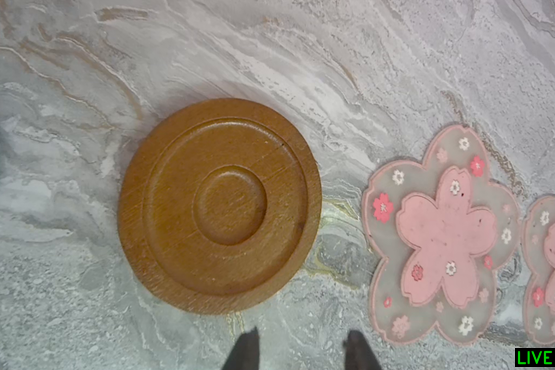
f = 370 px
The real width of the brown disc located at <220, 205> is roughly 4.3 inches.
